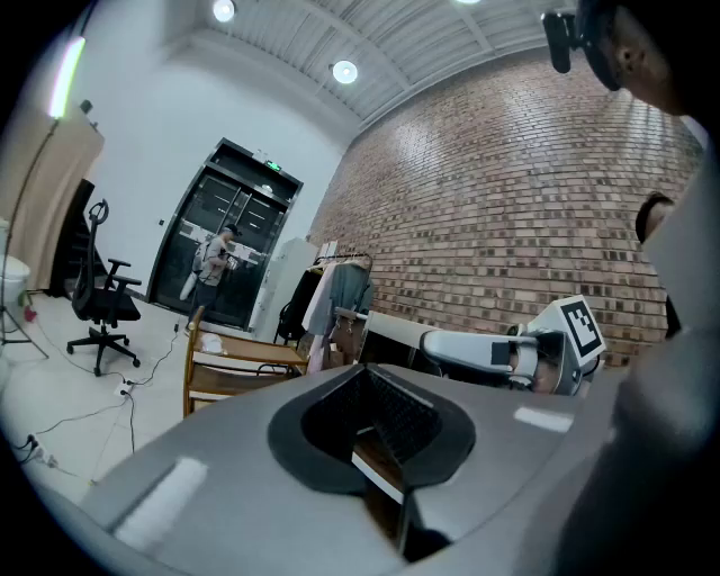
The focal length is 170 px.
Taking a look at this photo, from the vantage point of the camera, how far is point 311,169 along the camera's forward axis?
3.294 metres

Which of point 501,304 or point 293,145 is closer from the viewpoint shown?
point 501,304

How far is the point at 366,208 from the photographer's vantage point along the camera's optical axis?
201.9 cm

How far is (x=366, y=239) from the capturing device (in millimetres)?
1811

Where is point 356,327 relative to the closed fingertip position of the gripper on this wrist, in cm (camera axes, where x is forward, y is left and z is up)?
(65.7, 2.8, -14.7)

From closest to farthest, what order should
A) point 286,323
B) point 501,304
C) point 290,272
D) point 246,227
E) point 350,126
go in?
1. point 501,304
2. point 286,323
3. point 290,272
4. point 246,227
5. point 350,126

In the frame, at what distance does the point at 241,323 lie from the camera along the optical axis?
9.499 ft

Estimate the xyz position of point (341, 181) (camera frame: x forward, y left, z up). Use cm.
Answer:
(303.9, 37.2, 202.4)

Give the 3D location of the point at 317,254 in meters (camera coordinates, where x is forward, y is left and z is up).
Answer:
(2.659, 0.682, 0.477)

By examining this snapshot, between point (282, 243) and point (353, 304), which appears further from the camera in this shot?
point (282, 243)

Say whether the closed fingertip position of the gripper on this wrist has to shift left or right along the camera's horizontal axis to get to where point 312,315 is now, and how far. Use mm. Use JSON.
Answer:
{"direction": "left", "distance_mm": 333}

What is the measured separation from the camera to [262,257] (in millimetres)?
3091

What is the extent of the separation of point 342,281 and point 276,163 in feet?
10.737

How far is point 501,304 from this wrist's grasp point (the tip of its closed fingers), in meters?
0.976

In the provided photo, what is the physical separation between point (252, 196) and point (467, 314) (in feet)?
12.630

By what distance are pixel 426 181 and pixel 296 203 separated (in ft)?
9.127

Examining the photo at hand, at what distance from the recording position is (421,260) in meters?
1.217

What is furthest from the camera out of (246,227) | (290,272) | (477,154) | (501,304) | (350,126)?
(350,126)

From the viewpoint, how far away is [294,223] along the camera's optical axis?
3.268m

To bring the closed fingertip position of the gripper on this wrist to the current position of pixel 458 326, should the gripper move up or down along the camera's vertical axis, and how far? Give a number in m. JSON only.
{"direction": "down", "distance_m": 0.191}

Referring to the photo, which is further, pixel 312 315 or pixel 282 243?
pixel 282 243

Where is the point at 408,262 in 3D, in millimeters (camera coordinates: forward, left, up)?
(1297, -380, 171)

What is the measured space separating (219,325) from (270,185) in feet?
9.585

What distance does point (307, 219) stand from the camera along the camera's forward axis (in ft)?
11.302

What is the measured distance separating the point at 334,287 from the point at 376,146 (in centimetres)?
279.6

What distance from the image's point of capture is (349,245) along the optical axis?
2024 mm

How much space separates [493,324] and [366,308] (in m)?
0.873
